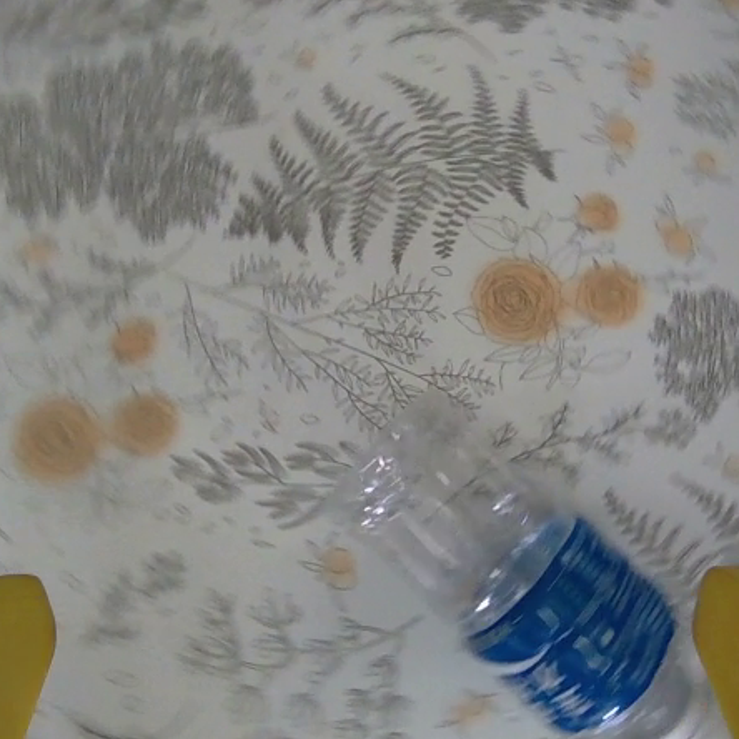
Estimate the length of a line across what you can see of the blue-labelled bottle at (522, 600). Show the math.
Physical span ≈ 6.8 cm
Edge pixels: (472, 653), (592, 528)
Apparent span = sqrt((592 - 472)^2 + (653 - 528)^2) = 173 px
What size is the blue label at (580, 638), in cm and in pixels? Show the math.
Physical span ≈ 6.3 cm
Edge pixels: (525, 700), (639, 574)
Apparent span = sqrt((639 - 525)^2 + (700 - 574)^2) = 170 px
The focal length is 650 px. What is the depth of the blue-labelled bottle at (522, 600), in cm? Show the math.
Depth = focal length * physical span / apparent span = 650 * 6.8 / 173 = 25.5 cm
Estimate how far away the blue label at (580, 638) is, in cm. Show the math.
Depth = focal length * physical span / apparent span = 650 * 6.3 / 170 = 24.1 cm
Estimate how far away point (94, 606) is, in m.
0.275
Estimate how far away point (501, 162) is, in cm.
30.8
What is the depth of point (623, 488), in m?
0.277
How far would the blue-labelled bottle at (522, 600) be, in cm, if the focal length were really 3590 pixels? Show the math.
Depth = focal length * physical span / apparent span = 3590 * 6.8 / 173 = 141.1 cm
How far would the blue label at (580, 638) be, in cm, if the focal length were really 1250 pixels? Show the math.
Depth = focal length * physical span / apparent span = 1250 * 6.3 / 170 = 46.3 cm
